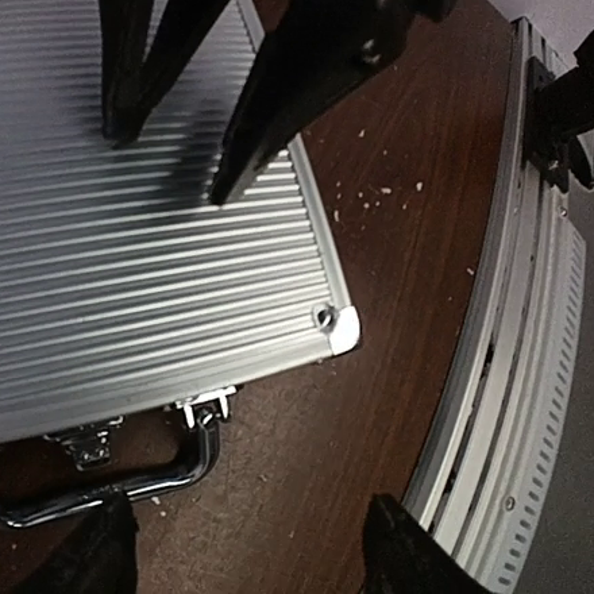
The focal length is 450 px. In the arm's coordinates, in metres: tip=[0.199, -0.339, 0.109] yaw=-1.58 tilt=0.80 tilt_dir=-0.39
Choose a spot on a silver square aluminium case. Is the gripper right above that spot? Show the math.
Silver square aluminium case: pixel (15, 277)
Where the gripper would land: (165, 473)
Error right in the image ≈ -0.061 m
Error up in the image ≈ 0.060 m
Image right, in the arm's axes = (cos(yaw), sin(yaw)) = (cos(-1.58), sin(-1.58)) = (-0.009, -1.000)
Image up, in the arm's axes = (-sin(yaw), cos(yaw)) = (1.000, -0.009)
Move = error right × image right + error up × image up = -0.061 × (-0.009, -1.000) + 0.060 × (1.000, -0.009) = (0.061, 0.060) m
Target = tip + move = (0.199, -0.339) + (0.061, 0.060) = (0.260, -0.279) m
Distance to move = √(0.061² + 0.060²) = 0.086 m
Lined up (within 0.02 m)? 0.086 ≥ 0.02, so no
